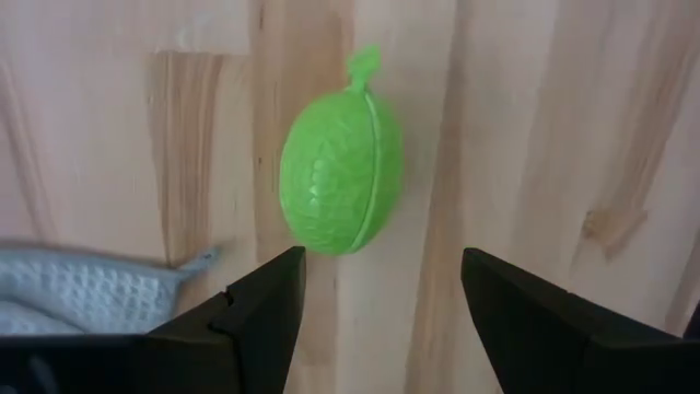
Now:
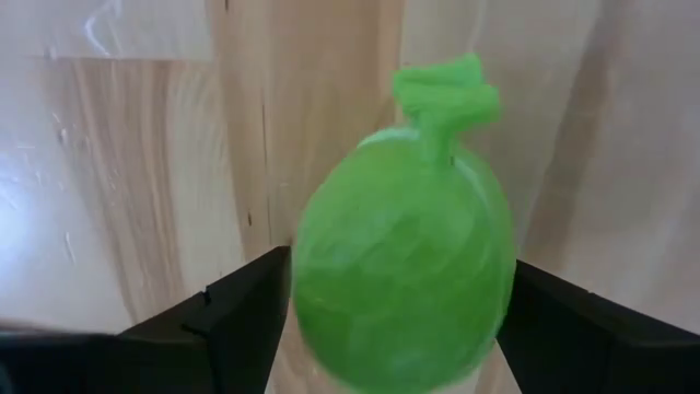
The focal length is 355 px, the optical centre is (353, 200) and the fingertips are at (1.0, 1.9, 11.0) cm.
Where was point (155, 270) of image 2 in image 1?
[190, 201]
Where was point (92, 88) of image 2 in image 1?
[175, 71]
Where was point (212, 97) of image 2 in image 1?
[246, 78]
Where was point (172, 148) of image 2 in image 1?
[217, 110]
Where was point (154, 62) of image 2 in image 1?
[215, 55]
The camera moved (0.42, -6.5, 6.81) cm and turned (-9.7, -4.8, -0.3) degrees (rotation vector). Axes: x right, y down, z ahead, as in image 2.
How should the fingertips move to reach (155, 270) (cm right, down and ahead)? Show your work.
In image 1: (190, 201)
Lens distortion: small
With the camera's turn undone = (190, 201) rotated by (9.7, 4.8, 0.3) degrees = (223, 141)
Disparity in y = 141 − 270 = -129 px
Pixels from centre = 141 − 200 = -59 px
Depth = (focal length × move down − pixels from centre × move ahead) ÷ disparity = (355 × (-6.5) − (-59) × 6.81) ÷ (-129) = (-2307.5 − (-401.79)) ÷ (-129) = -1905.71 ÷ (-129) = 14.8 cm
Right of the camera = (x − centre x) × depth ÷ focal length = (155 − 353) × 14.8 ÷ 355 = -8.3 cm
Down from the camera = (y − centre y) × depth ÷ focal length = (270 − 200) × 14.8 ÷ 355 = 2.9 cm
From the fingertips = (right, down, depth) − fingertips = (-8.3, 2.9, 14.8) − (1.0, 1.9, 11.0) = (-9.3, 1.0, 3.8) cm
If I closed now, would that point be between the fingertips? no
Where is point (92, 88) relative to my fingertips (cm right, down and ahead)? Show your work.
In image 1: (175, 71)
Lens distortion: small
With the camera's turn undone = (175, 71) rotated by (9.7, 4.8, 0.3) degrees = (199, 4)
Disparity in x = 199 − 92 = 107 px
Pixels from centre = 199 − 353 = -154 px
Depth = (focal length × move right − pixels from centre × move ahead) ÷ disparity = (355 × 0.42 − (-154) × 6.81) ÷ 107 = (149.1 − (-1048.74)) ÷ 107 = 1197.84 ÷ 107 = 11.2 cm
Right of the camera = (x − centre x) × depth ÷ focal length = (92 − 353) × 11.2 ÷ 355 = -8.2 cm
Down from the camera = (y − centre y) × depth ÷ focal length = (88 − 200) × 11.2 ÷ 355 = -3.5 cm
From the fingertips = (right, down, depth) − fingertips = (-8.2, -3.5, 11.2) − (1.0, 1.9, 11.0) = (-9.2, -5.4, 0.2) cm
If I closed now, would that point be between the fingertips? no
